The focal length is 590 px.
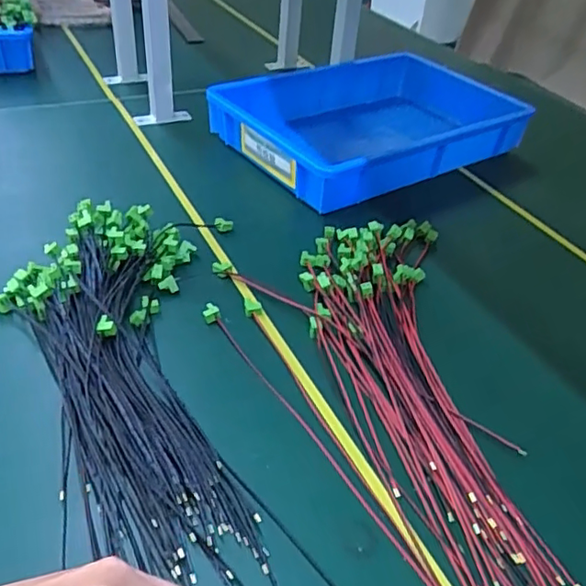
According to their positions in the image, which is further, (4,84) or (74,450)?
(4,84)

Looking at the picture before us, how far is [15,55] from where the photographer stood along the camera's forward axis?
3.150ft

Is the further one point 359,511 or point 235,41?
point 235,41

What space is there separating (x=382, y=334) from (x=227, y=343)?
154mm

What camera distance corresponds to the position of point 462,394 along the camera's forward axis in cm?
56.2

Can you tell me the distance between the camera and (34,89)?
3.051ft

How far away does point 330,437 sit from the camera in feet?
1.638

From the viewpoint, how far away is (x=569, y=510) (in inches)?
18.31

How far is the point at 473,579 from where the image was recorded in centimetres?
41.1

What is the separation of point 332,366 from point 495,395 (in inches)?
6.34

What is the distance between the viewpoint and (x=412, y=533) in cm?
43.7

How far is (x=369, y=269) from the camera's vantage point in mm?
644

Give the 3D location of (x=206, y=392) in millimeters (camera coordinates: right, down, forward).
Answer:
(-77, 88, 524)

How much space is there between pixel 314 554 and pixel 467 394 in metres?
0.227

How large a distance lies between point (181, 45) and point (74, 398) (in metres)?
0.860

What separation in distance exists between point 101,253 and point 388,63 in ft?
2.172

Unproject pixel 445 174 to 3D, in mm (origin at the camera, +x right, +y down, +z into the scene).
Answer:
(224, -174, 868)

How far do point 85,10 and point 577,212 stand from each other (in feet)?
3.365

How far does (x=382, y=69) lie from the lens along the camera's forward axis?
1031mm

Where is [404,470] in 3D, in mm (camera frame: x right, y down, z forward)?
(90, 143, 475)

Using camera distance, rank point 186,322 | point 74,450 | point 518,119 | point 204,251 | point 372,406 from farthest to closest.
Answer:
1. point 518,119
2. point 204,251
3. point 186,322
4. point 372,406
5. point 74,450

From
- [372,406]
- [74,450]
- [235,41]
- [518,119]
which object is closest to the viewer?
[74,450]
